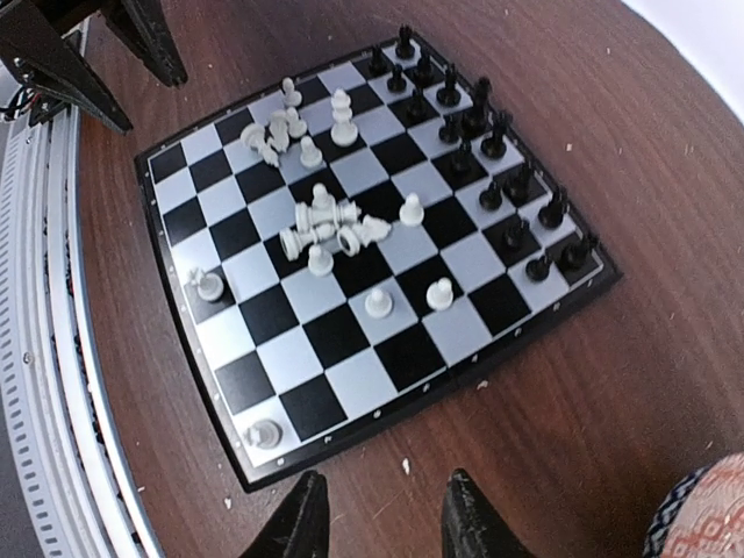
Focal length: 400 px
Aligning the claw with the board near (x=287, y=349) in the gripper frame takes 6 cm left and 4 cm down.
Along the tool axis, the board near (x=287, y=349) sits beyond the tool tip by 13 cm.
